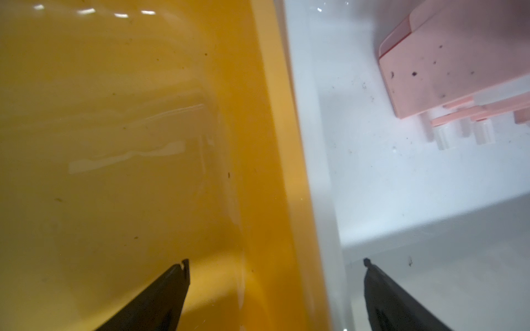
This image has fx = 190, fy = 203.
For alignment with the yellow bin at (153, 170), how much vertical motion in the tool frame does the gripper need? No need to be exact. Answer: 4 cm up.
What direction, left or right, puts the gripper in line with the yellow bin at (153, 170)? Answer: Left.
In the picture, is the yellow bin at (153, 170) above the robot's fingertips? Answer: Yes.
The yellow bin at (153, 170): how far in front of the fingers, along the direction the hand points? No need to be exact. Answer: About 3 cm.
